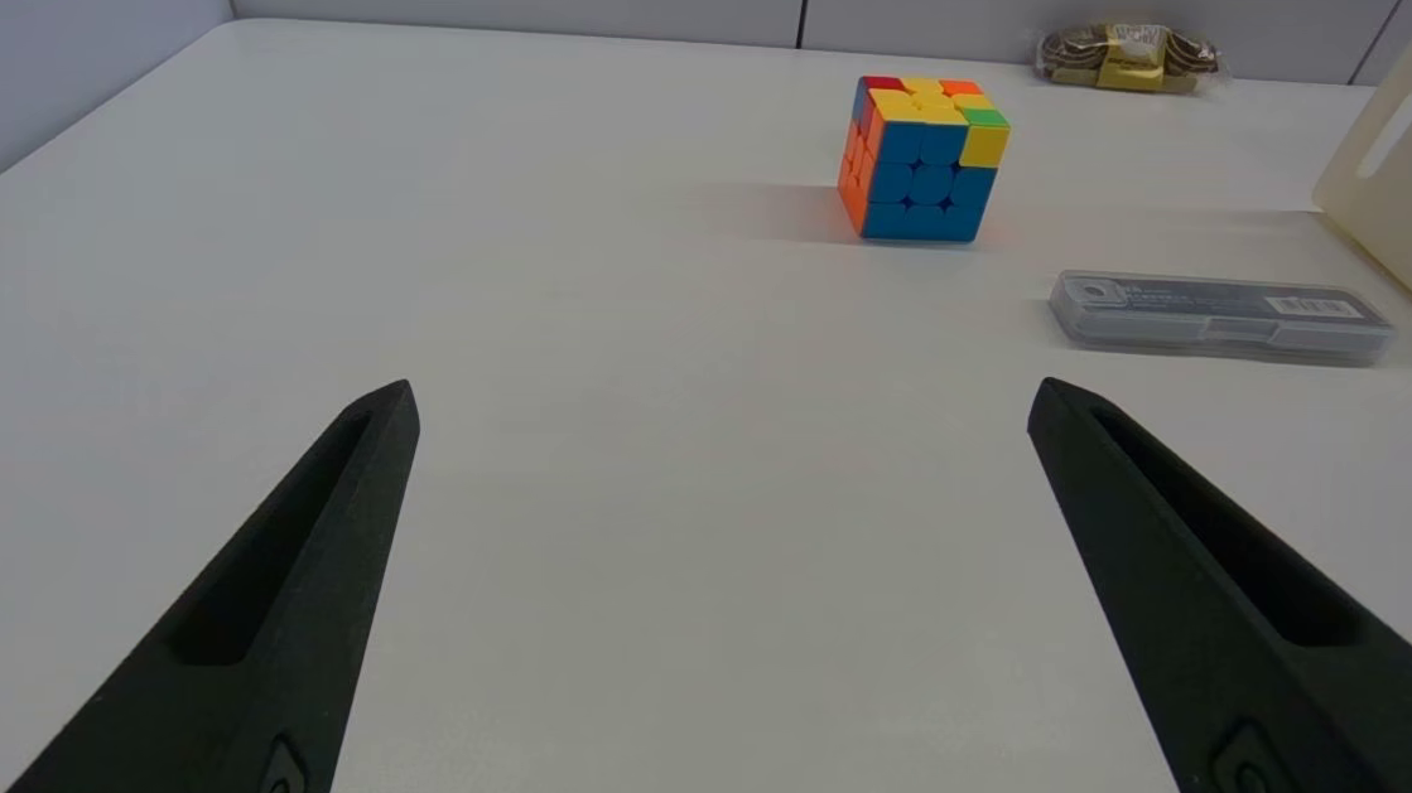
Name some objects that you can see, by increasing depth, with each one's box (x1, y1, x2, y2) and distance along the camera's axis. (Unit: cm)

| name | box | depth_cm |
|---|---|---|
| clear plastic case | [1050, 271, 1396, 364] | 31.6 |
| colorful puzzle cube | [838, 76, 1009, 242] | 35.0 |

